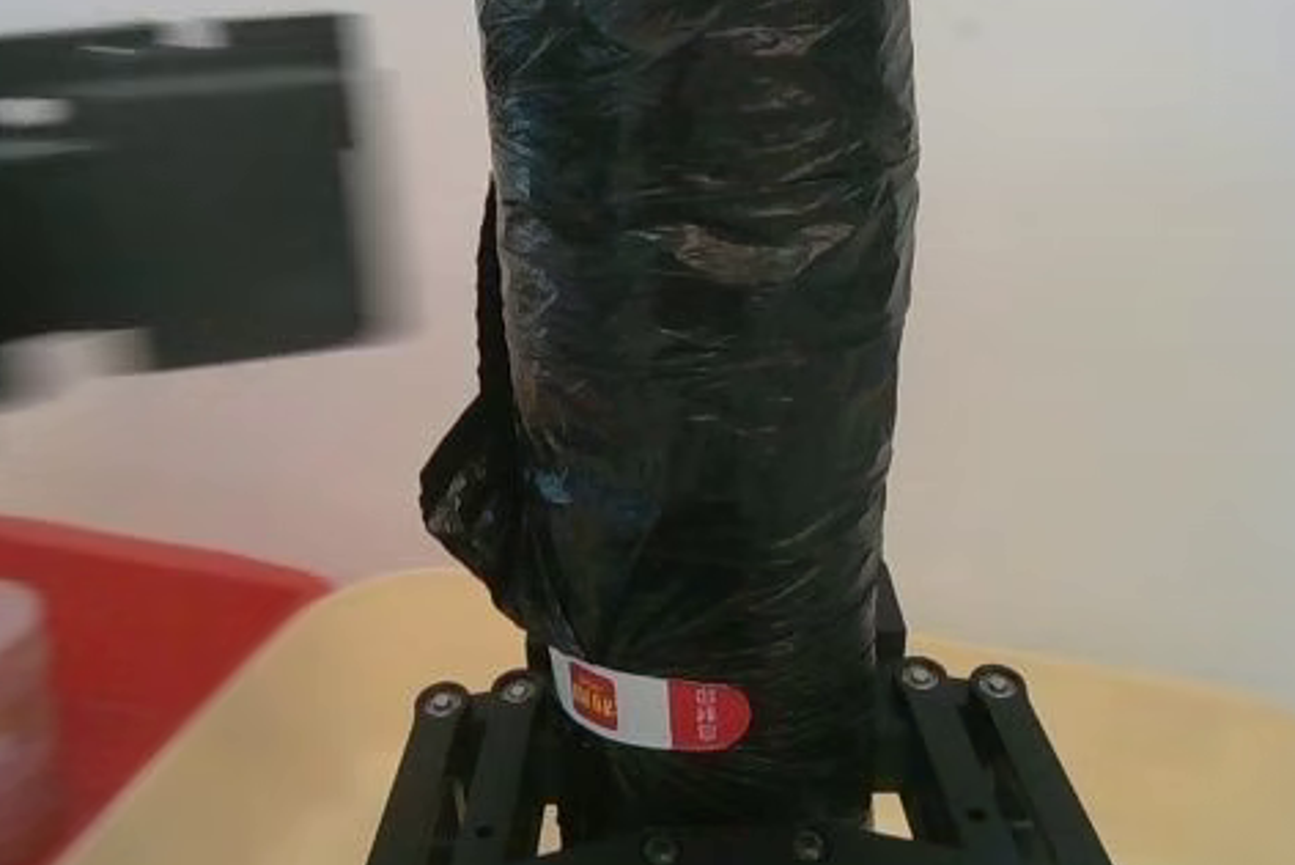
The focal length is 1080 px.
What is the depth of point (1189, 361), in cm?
36.9
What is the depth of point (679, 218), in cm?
10.4
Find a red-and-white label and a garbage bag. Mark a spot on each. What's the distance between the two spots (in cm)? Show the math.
Red-and-white label: at (648, 709), depth ≈ 12.8 cm
Garbage bag: at (690, 300), depth ≈ 10.7 cm
Offset in the image plane ≈ 4.7 cm
Depth offset = 12.8 - 10.7 = 2.1 cm
Straight-line distance = √(offset in the image plane² + depth offset²) = √(4.7² + 2.1²) = 5.1 cm
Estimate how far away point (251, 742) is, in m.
0.310
